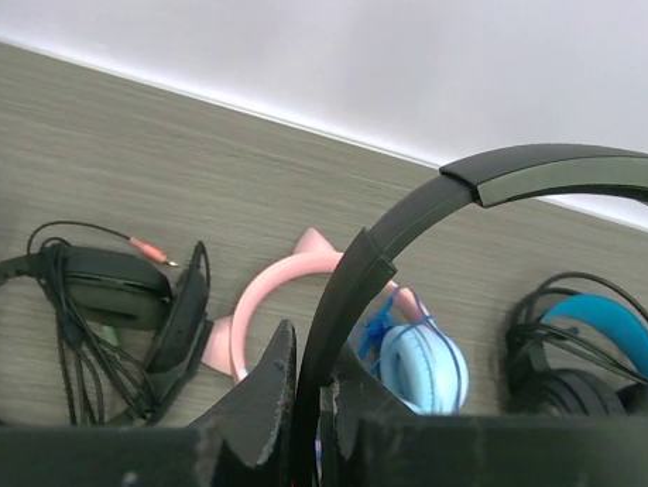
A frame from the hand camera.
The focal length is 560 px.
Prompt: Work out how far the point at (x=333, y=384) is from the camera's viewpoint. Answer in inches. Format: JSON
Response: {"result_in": 4.1}

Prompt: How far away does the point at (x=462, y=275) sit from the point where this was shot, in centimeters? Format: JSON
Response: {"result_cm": 58.4}

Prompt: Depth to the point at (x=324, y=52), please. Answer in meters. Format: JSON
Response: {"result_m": 0.530}

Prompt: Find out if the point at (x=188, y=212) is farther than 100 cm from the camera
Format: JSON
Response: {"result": false}

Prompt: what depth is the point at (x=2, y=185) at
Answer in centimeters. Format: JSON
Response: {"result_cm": 47.0}

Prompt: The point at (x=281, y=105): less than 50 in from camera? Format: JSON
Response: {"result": true}

